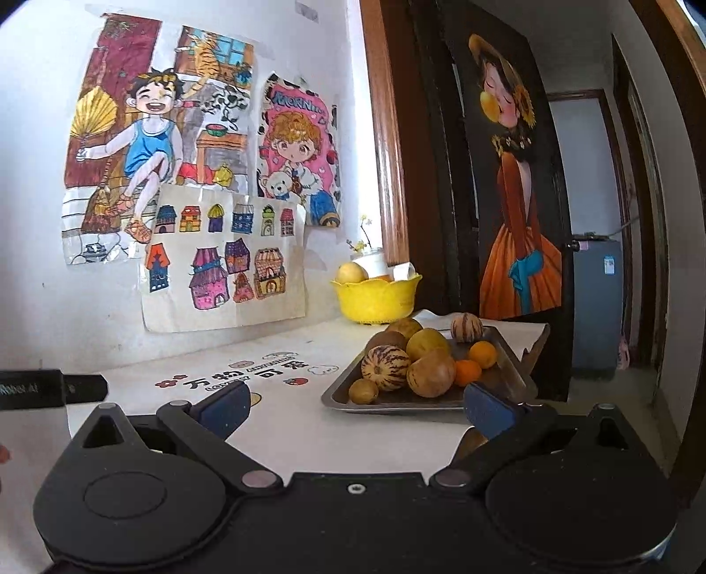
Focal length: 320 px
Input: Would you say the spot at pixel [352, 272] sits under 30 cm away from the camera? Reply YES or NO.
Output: NO
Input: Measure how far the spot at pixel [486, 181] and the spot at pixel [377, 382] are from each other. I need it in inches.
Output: about 39 in
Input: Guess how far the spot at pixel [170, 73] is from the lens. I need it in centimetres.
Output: about 44 cm
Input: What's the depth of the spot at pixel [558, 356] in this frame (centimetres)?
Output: about 136 cm
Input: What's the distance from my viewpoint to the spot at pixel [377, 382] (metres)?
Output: about 0.34 m
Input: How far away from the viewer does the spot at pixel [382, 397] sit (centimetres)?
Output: about 33 cm
